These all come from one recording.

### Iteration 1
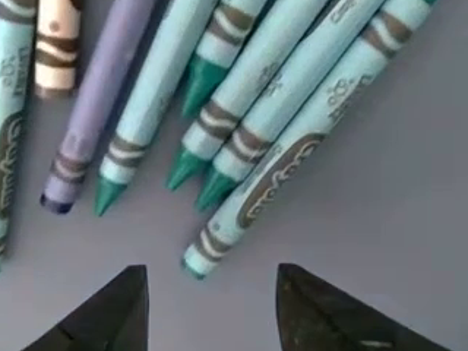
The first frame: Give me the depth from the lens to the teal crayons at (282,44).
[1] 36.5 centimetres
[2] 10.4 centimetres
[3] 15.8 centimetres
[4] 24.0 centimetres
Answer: 2
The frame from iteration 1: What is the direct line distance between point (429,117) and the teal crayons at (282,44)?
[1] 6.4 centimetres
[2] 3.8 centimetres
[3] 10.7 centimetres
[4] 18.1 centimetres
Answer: 2

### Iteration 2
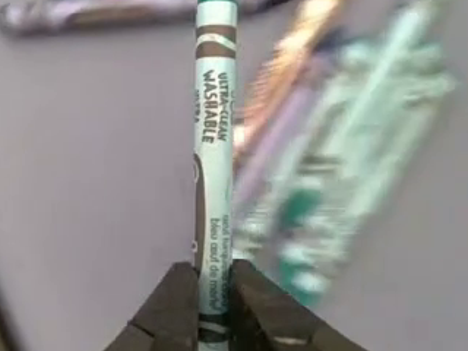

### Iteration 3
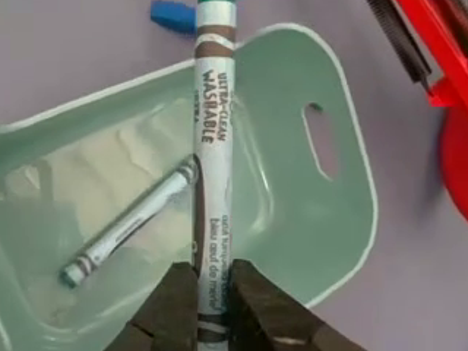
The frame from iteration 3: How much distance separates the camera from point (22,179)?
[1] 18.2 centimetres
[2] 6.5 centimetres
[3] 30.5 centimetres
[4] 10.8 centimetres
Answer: 1
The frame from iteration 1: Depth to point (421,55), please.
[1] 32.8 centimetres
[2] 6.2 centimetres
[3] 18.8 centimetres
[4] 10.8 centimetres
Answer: 4
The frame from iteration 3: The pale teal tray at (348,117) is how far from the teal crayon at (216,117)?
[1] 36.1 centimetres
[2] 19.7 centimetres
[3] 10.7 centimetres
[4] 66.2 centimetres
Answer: 3
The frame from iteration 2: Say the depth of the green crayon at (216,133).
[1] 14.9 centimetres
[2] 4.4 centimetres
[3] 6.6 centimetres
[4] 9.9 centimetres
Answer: 4
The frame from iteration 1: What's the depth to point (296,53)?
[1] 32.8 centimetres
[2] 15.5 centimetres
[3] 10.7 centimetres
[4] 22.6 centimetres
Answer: 3
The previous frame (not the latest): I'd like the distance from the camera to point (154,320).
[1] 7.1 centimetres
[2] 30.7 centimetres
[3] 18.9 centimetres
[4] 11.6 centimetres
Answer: 1
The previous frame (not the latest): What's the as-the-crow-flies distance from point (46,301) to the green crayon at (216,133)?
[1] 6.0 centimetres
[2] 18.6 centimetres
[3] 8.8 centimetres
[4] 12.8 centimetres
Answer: 3
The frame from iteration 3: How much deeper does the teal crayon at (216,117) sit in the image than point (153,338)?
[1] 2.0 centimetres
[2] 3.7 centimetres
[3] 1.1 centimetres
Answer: 2
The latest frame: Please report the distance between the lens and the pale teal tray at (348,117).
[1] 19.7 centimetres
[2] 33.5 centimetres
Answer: 1
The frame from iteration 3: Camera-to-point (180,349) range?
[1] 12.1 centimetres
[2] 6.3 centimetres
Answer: 2
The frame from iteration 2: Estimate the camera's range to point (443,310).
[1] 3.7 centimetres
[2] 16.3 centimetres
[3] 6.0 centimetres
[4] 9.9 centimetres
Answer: 2
